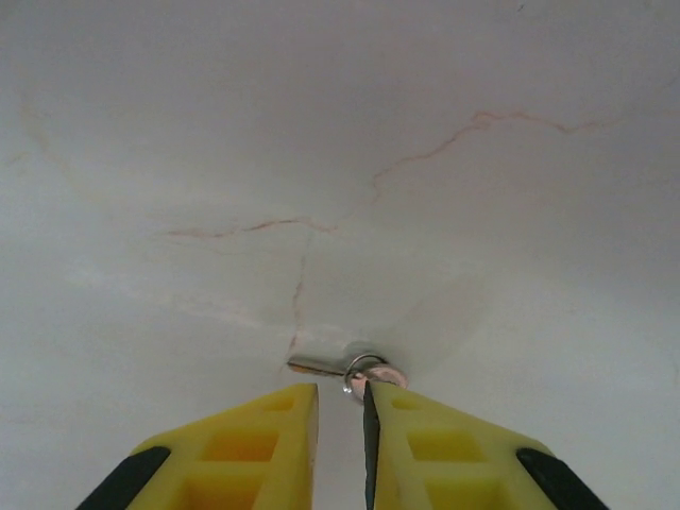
Q: Which is the more distant of the key at pixel column 319, row 368 and the point at column 180, row 55?
A: the key at pixel column 319, row 368
Q: Give an estimate of the distance between the point at column 596, row 231 and the key at pixel column 319, row 368.
A: 8.3 cm
Q: distance camera the table at pixel column 319, row 159
A: 10.2 cm
Q: How far is the point at column 60, row 268 from where the picture was taken?
A: 11.1 cm
Q: Estimate how far from the lens the point at column 307, row 48 is.
A: 9.4 cm
Q: Quick one: how much further out is the point at column 340, row 487 than the point at column 259, row 174?
A: 3.2 cm
